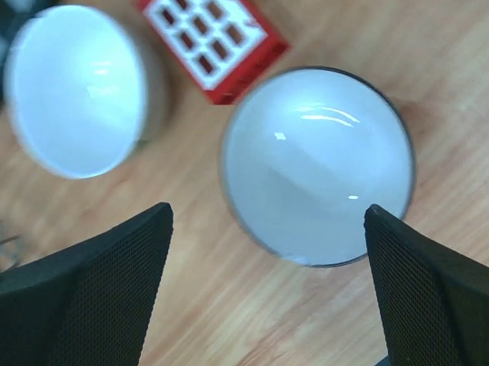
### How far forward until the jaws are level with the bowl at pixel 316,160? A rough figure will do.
0.09 m

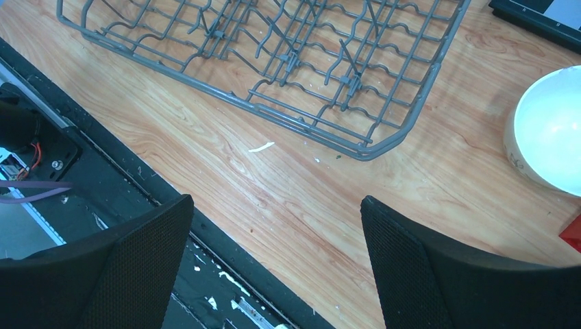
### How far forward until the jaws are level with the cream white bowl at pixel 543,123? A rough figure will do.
0.15 m

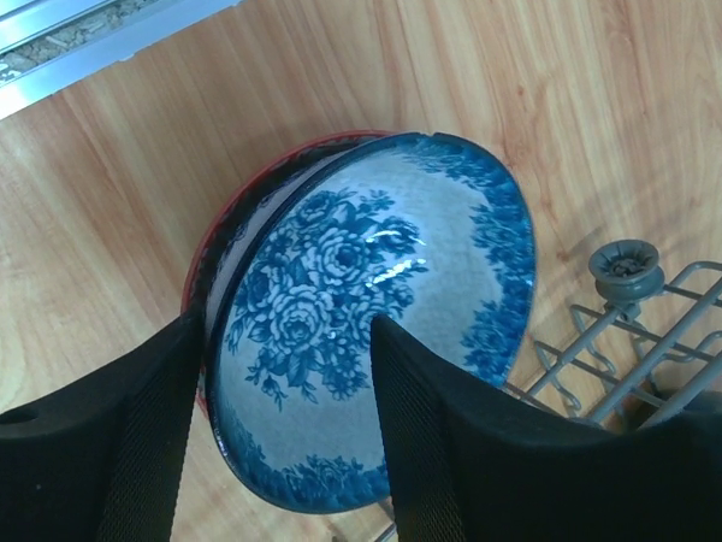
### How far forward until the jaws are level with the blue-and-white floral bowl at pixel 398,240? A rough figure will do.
0.05 m

